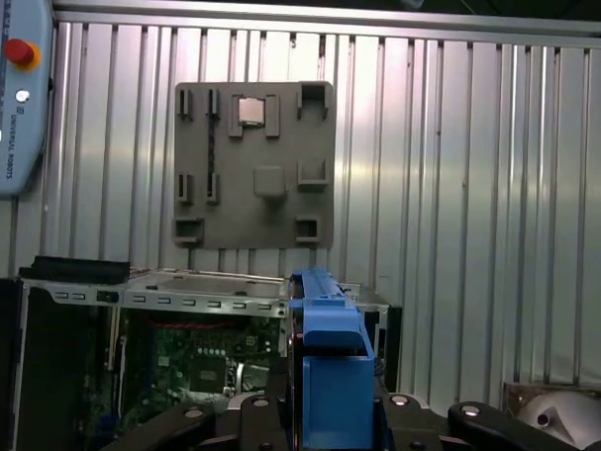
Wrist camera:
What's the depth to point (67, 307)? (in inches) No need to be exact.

17in

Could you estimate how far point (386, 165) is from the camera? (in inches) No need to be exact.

21in

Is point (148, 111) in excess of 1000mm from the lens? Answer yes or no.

No

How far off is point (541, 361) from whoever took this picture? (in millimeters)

522mm

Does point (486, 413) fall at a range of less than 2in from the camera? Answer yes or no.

No

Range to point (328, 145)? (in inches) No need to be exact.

20in

